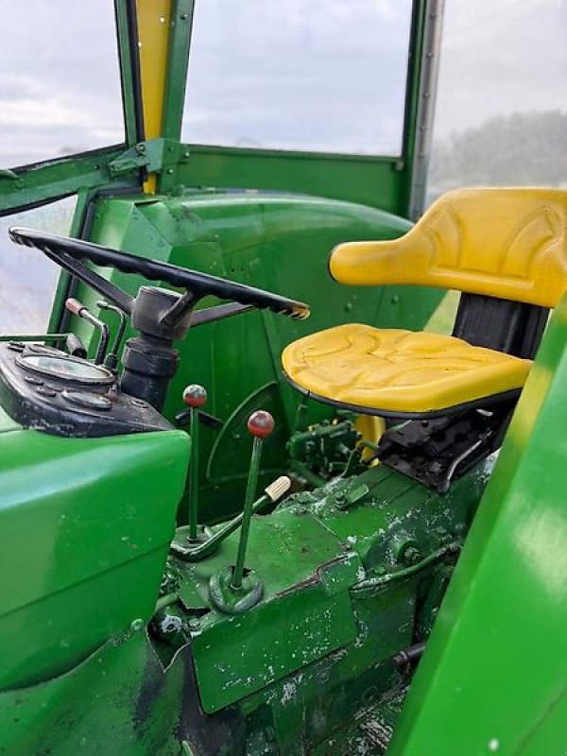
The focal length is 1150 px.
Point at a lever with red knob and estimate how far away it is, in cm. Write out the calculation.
Location: (259, 434)
Opposite edges: (234, 589), (263, 409)
Size in pixels = √((263 − 234)² + (589 − 409)²) = 182 px
Actual size ≈ 25.5 cm
Distance from the camera = focal length × actual size / size in pixels = 1150 × 25.5 / 182 = 161.1 cm
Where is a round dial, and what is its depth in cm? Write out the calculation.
Location: (66, 369)
Opposite edges: (17, 359), (113, 378)
Size in pixels = √((113 − 17)² + (378 − 359)²) = 98 px
Actual size ≈ 13.8 cm
Distance from the camera = focal length × actual size / size in pixels = 1150 × 13.8 / 98 = 161.9 cm
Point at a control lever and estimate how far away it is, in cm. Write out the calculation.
Location: (235, 577)
Opposite edges: (231, 613), (262, 409)
Size in pixels = √((262 − 231)² + (613 − 409)²) = 206 px
Actual size ≈ 31.8 cm
Distance from the camera = focal length × actual size / size in pixels = 1150 × 31.8 / 206 = 177.5 cm
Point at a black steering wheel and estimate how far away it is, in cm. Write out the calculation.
Location: (148, 270)
Opposite edges: (12, 239), (307, 313)
Size in pixels = √((307 − 12)² + (313 − 239)²) = 304 px
Actual size ≈ 41.4 cm
Distance from the camera = focal length × actual size / size in pixels = 1150 × 41.4 / 304 = 156.6 cm
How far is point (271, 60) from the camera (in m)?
2.877
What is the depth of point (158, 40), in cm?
257.5
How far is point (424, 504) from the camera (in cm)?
206.4
